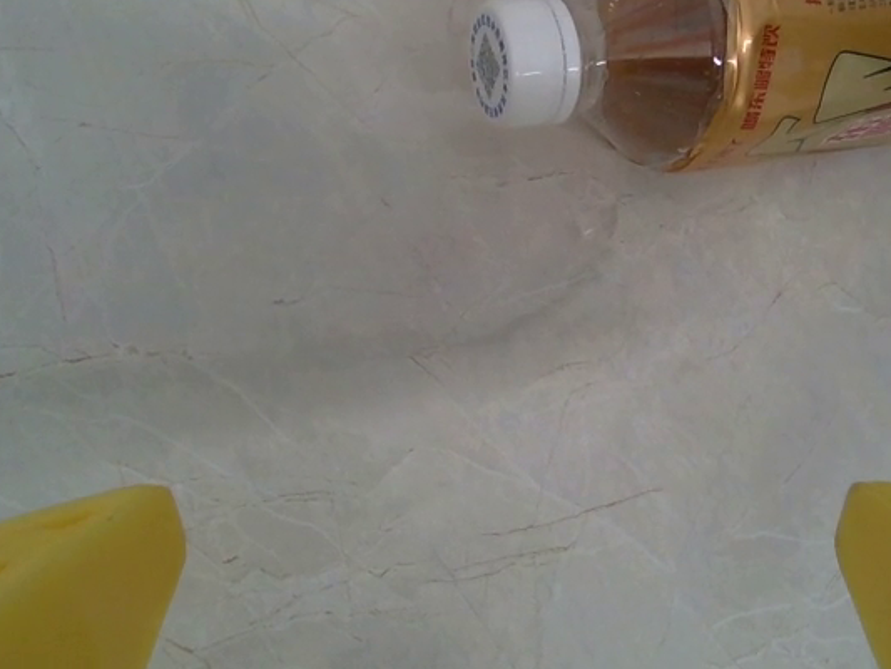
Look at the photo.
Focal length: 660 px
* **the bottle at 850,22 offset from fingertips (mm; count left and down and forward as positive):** -79, -58, 92
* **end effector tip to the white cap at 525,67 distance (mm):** 96
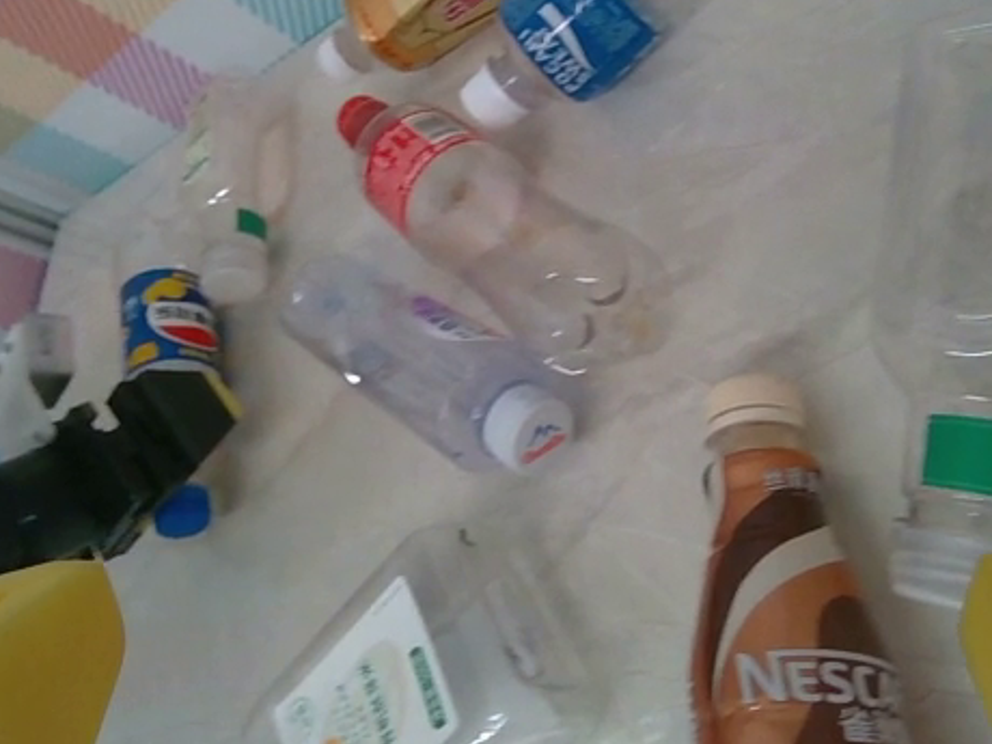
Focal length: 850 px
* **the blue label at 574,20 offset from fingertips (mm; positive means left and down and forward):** -18, -14, 301
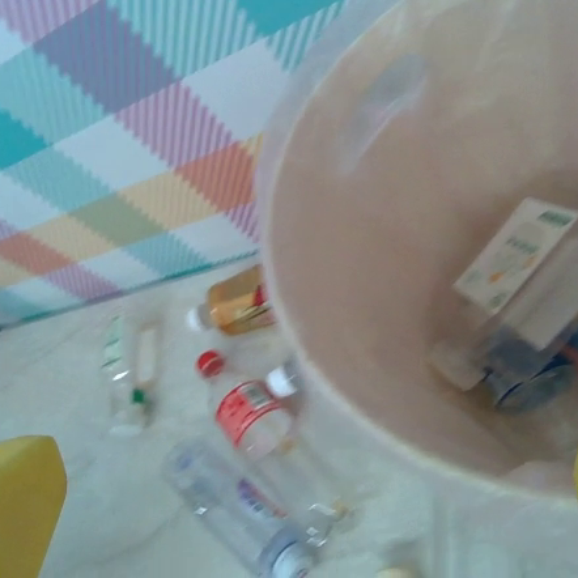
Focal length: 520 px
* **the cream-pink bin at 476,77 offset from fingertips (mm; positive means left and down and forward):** -99, -38, 263
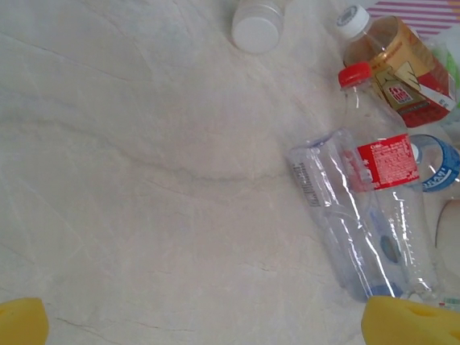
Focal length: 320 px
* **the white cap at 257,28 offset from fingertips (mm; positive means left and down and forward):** -43, -81, 211
